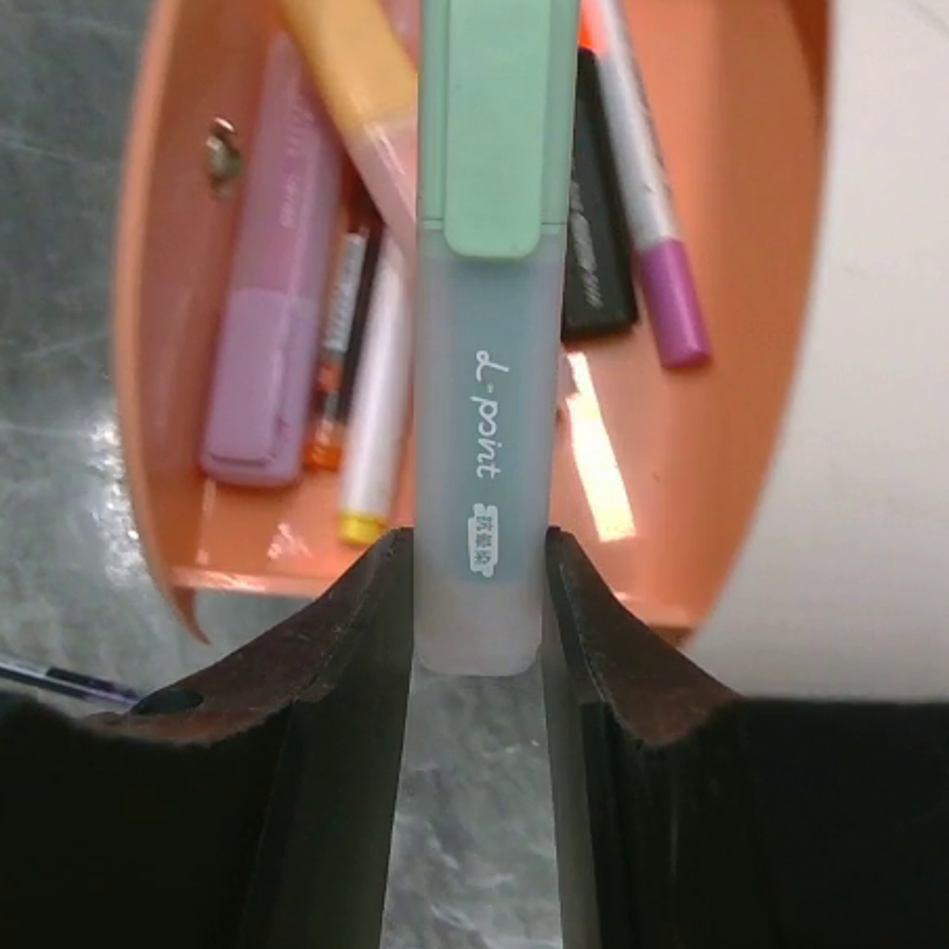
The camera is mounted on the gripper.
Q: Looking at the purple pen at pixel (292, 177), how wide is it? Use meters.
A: Probably around 0.022 meters.
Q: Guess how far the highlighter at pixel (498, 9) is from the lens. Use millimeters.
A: Maybe 114 millimeters.
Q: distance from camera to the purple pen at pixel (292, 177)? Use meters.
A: Somewhere near 0.196 meters.
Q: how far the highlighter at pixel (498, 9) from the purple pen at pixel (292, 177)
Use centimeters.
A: 9.6 centimeters or so.
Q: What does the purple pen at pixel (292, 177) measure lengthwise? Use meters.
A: It measures roughly 0.102 meters.
